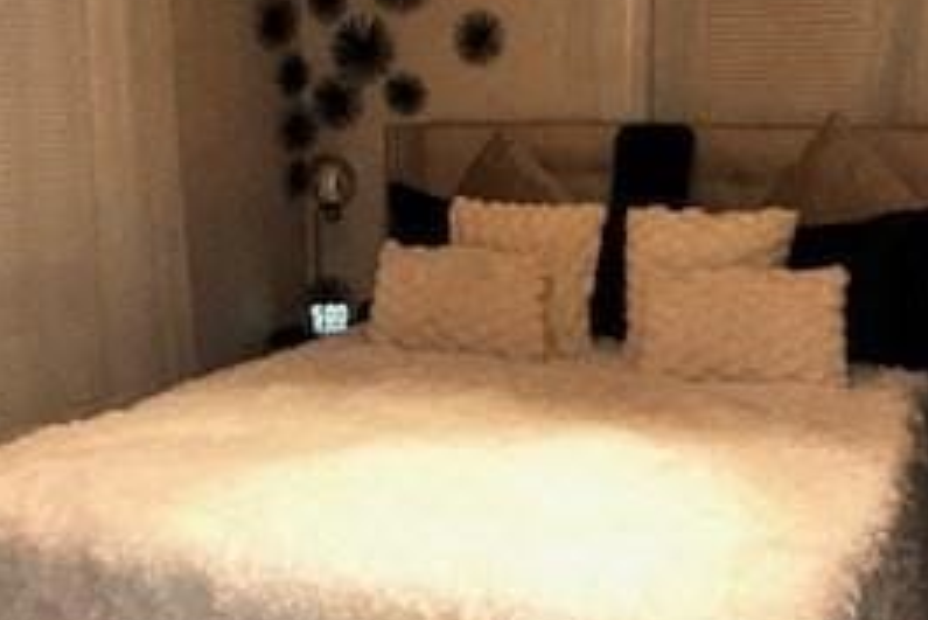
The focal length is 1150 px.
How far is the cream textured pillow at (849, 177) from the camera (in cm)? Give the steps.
Edge pixels: (776, 184), (906, 184)
Physical size ≈ 34.6 cm
Apparent size = 906 - 776 = 130 px
Depth = focal length · physical size / apparent size = 1150 · 34.6 / 130 = 306.1 cm
